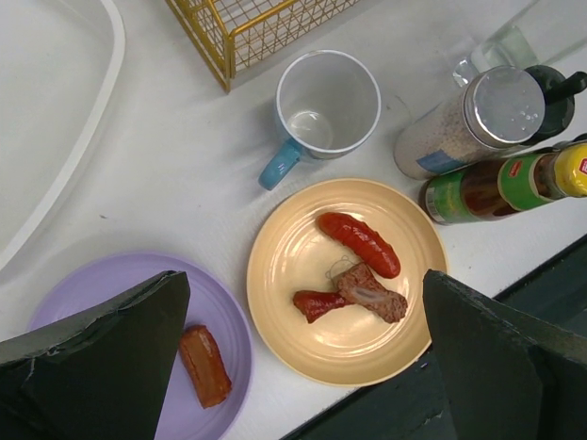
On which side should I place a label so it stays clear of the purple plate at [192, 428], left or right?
Right.
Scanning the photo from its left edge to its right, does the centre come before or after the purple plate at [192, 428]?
After.
